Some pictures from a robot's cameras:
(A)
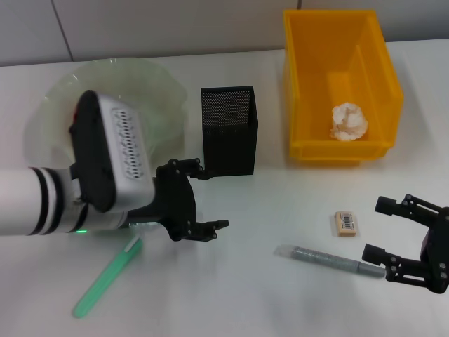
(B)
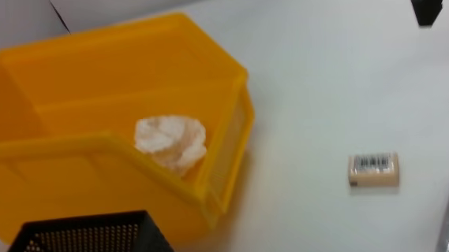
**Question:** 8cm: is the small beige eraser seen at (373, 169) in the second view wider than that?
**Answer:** No

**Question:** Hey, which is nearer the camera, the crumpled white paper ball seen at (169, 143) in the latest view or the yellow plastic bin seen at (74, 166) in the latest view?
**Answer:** yellow plastic bin

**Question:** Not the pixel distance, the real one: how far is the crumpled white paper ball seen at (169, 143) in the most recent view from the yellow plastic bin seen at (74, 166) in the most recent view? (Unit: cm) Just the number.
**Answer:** 9.3

